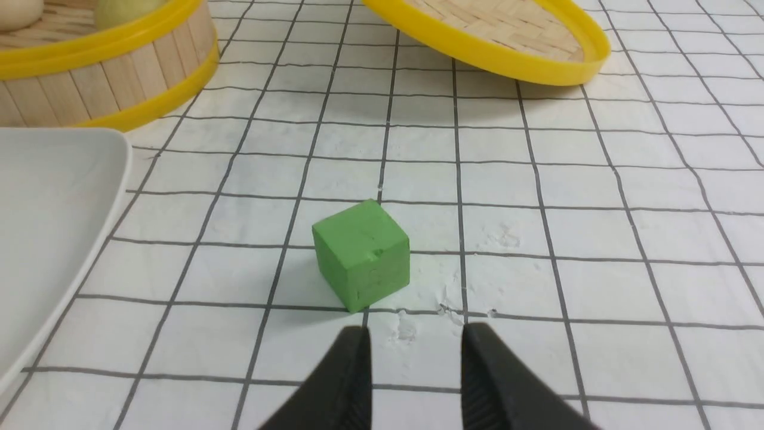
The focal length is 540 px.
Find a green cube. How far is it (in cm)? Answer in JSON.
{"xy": [362, 256], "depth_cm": 23.9}
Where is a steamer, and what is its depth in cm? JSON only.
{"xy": [102, 78], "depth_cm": 34.1}
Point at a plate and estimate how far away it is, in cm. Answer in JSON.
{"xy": [48, 209], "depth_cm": 30.3}
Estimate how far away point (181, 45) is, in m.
0.377
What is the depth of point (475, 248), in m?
0.289
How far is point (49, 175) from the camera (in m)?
0.320
